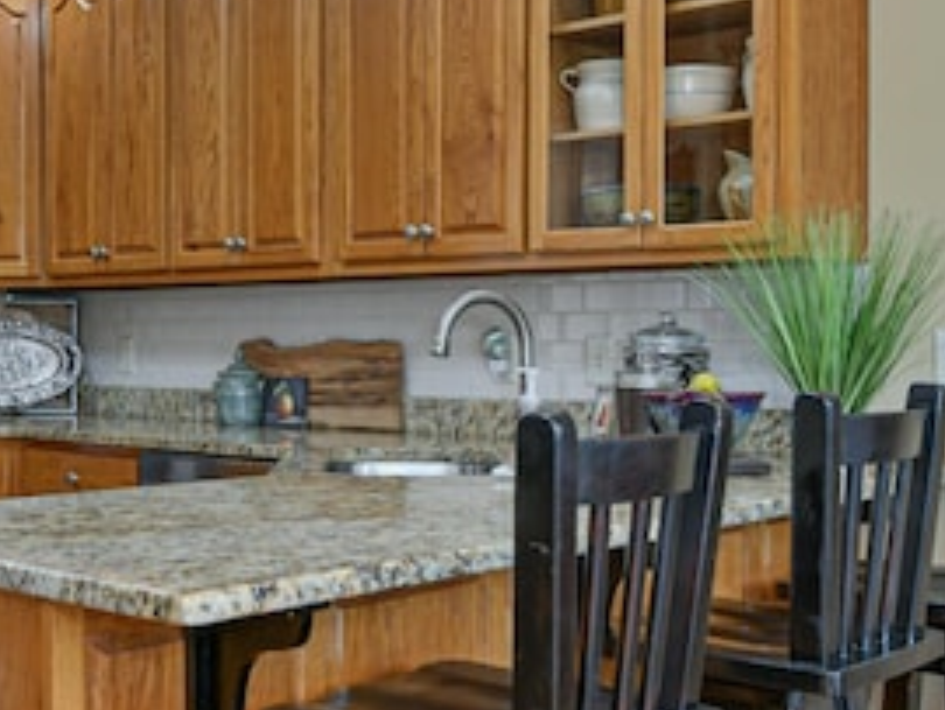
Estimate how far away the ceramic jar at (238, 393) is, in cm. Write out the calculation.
Endpoints: (238, 349), (236, 428)
True size ≈ 23.5 cm
Size in the image = √((238 − 236)² + (428 − 349)²) = 79 px
Focal length ≈ 1440 px
Distance from the camera = focal length × true size ÷ size in the image = 1440 × 23.5 ÷ 79 = 428.4 cm
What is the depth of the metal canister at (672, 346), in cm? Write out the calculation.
Endpoints: (623, 350), (711, 350)
True size ≈ 19.8 cm
Size in the image = 711 − 623 = 88 px
Distance from the camera = focal length × true size ÷ size in the image = 1440 × 19.8 ÷ 88 = 324.0 cm
